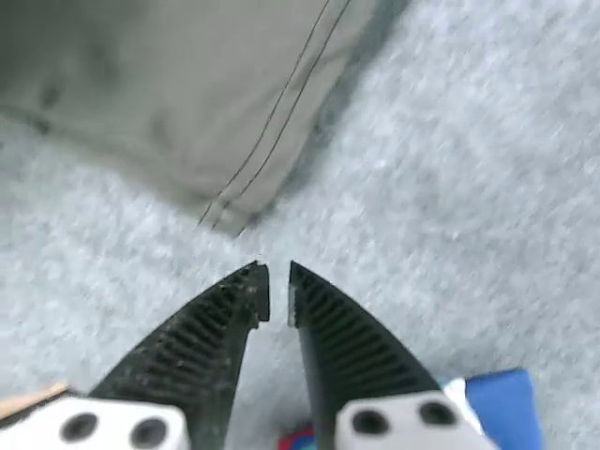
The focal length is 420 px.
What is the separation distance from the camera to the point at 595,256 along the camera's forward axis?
8.96 inches

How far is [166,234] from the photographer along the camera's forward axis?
208 mm

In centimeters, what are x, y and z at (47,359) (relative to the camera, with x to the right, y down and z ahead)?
(-12.8, 7.4, 22.2)

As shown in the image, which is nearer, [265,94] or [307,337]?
[307,337]

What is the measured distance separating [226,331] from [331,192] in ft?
0.386

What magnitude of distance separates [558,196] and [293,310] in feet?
0.549

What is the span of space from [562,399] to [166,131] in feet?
0.889

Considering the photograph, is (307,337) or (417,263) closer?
(307,337)

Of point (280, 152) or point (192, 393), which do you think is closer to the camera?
point (192, 393)

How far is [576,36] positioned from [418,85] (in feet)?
0.247

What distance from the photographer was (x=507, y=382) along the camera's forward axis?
0.225m

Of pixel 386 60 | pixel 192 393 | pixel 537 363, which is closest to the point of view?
pixel 192 393

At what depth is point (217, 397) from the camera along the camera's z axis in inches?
3.47

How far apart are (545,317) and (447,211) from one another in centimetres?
8.8

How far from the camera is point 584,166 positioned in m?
0.212

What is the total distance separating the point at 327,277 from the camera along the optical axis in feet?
0.722

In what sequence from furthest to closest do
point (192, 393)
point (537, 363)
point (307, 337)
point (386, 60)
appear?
point (537, 363), point (386, 60), point (307, 337), point (192, 393)

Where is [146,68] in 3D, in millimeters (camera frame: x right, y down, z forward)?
(-65, -66, 189)

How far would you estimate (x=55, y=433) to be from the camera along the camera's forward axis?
70 millimetres

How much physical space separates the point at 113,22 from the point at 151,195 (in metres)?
0.076

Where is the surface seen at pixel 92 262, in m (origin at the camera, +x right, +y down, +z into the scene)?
(-0.099, 0.022, 0.210)

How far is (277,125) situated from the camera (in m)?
0.196

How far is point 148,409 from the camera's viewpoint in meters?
0.076
